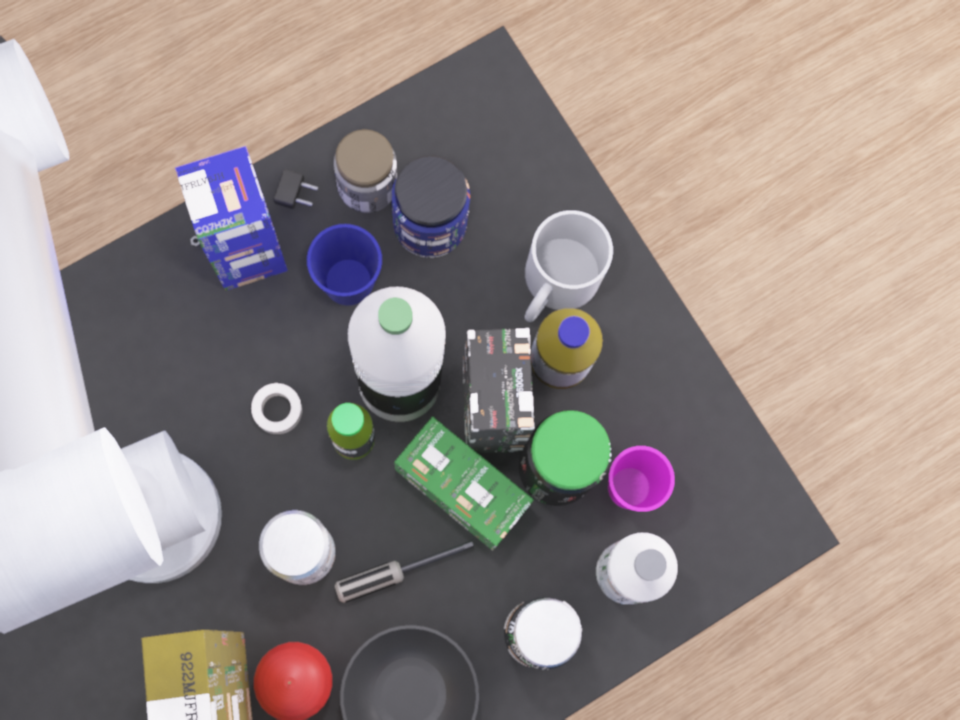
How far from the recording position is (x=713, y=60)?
250.9cm

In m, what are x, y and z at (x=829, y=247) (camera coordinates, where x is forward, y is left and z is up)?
(2.448, -0.614, 0.198)

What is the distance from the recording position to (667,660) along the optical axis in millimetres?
2294

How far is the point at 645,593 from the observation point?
52.95 inches

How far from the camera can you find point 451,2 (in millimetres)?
2509

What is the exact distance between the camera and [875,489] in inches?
93.14

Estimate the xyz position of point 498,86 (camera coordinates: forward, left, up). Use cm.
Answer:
(156.6, -2.1, 30.8)

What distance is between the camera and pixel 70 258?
7.821 feet

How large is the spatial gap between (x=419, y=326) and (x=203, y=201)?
26.1 cm

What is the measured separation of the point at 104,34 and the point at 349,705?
59.54 inches

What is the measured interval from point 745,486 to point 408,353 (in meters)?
0.45

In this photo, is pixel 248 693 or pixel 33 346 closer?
pixel 33 346

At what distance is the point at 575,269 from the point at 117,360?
1.649ft

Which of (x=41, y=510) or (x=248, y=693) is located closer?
(x=41, y=510)

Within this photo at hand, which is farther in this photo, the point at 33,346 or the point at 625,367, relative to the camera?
the point at 625,367

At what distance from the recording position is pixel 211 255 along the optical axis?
1.37 m

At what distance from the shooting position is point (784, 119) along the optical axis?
2492mm

